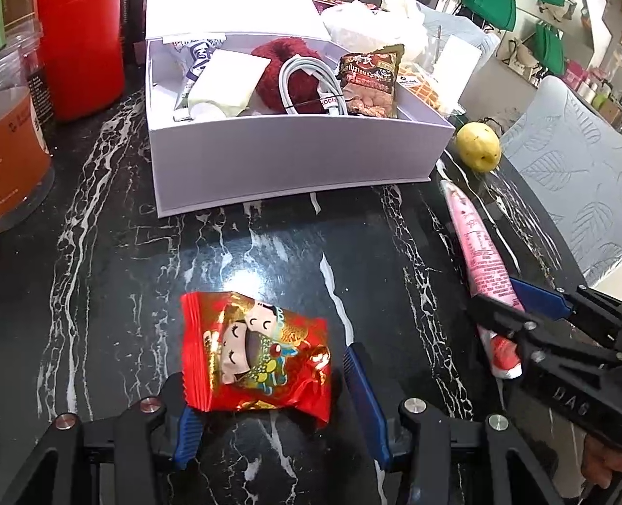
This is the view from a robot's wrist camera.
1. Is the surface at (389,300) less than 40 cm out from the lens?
yep
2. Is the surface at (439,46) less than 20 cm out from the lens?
nope
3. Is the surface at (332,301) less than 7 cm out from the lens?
nope
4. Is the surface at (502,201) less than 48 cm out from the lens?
yep
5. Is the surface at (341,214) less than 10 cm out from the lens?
nope
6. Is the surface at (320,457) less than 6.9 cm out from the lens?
nope
